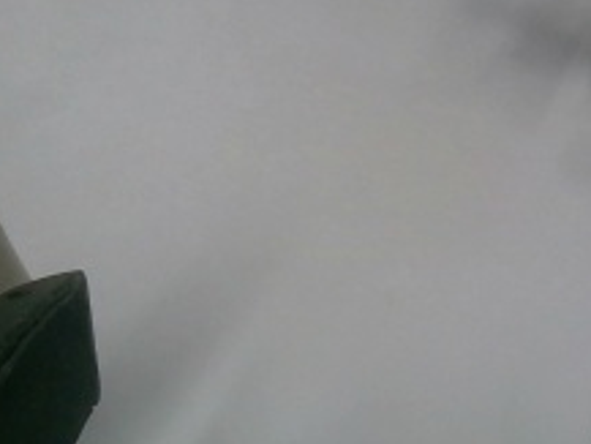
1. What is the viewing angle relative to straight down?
40°
